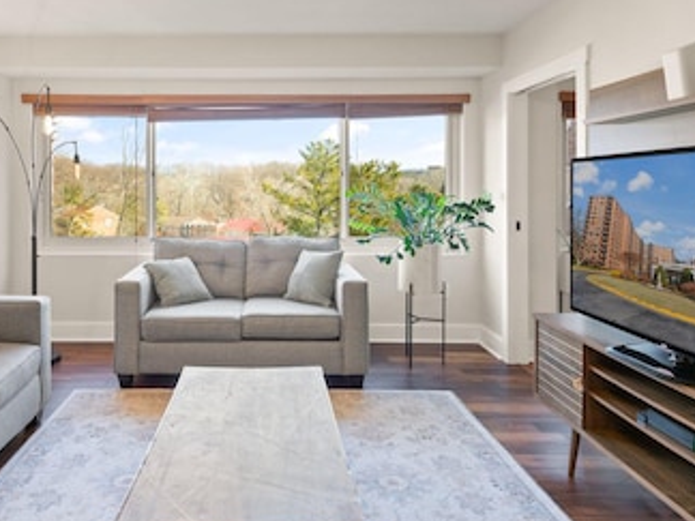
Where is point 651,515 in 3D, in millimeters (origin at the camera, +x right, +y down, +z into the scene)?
(1169, 991, 2768)

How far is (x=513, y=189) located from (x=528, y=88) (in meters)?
0.73

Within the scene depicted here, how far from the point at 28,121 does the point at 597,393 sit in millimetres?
4524

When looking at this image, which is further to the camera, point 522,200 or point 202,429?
point 522,200

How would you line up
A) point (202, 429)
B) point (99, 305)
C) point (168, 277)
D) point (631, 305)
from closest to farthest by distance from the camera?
point (202, 429) < point (631, 305) < point (168, 277) < point (99, 305)

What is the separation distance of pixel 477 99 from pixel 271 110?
5.61ft

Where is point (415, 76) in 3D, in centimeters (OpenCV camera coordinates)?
(53, -153, 513)

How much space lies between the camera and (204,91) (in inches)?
196

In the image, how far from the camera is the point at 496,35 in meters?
4.84

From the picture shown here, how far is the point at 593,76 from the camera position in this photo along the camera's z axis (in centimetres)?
355

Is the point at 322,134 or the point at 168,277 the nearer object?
the point at 168,277

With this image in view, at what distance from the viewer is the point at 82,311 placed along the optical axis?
16.6 feet

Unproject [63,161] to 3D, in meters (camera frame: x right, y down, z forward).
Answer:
(-2.43, -0.84, 4.98)

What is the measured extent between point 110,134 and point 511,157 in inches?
127

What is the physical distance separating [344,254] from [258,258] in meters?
0.73

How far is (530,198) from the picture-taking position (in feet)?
15.8

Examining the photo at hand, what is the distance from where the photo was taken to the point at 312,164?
5.26 metres

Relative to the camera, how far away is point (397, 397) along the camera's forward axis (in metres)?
3.98

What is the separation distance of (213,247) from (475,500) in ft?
8.71

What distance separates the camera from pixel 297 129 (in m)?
5.21

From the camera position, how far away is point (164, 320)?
154 inches

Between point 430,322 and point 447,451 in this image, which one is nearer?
point 447,451

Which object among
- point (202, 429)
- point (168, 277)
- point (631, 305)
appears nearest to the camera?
point (202, 429)
